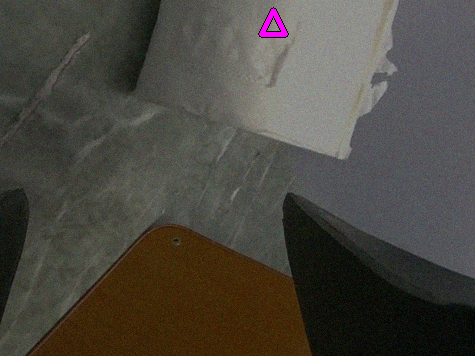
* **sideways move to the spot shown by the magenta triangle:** 4.3 centimetres right
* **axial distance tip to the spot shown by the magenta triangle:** 6.0 centimetres
